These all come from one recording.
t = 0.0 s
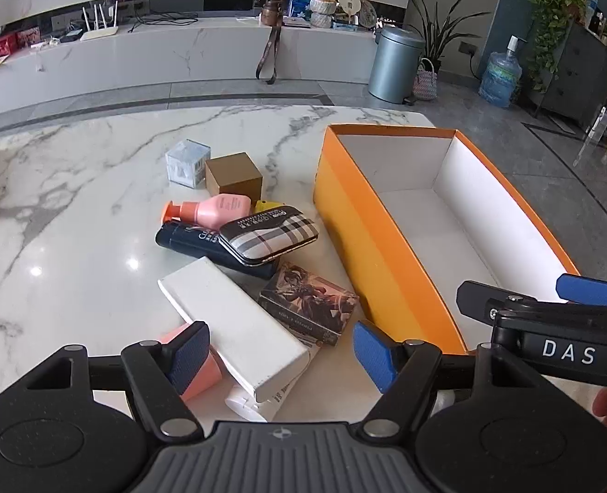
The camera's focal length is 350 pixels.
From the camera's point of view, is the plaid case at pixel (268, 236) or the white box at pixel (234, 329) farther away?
the plaid case
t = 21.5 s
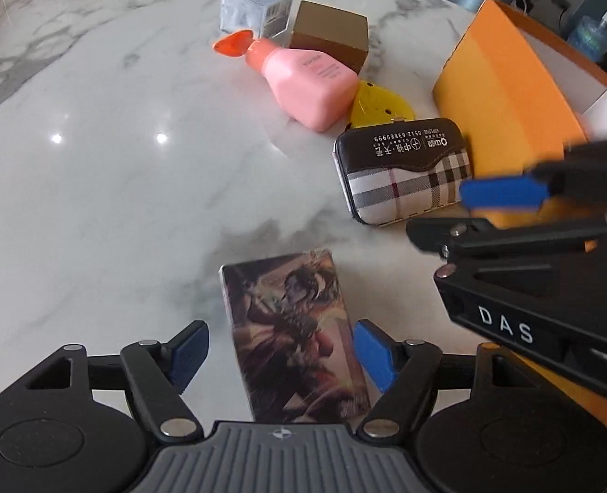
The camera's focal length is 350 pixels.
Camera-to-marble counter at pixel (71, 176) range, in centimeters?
around 18.5 centimeters
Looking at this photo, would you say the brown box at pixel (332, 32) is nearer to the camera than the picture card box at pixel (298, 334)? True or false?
false
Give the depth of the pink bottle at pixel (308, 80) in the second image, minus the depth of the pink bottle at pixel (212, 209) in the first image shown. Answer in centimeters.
-17.5 centimeters
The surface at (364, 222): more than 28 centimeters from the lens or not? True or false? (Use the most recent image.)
false
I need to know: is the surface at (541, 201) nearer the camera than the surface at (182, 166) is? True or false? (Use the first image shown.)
false
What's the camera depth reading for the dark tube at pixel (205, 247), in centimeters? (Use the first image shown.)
around 35.0 centimeters
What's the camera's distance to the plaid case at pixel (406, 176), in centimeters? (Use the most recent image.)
around 20.4 centimeters
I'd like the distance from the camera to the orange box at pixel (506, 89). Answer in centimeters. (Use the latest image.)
around 18.7 centimeters
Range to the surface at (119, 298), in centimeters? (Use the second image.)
around 16.7 centimeters
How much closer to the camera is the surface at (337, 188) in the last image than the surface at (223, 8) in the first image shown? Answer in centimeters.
135.3 centimeters
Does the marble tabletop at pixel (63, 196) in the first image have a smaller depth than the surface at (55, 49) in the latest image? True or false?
false
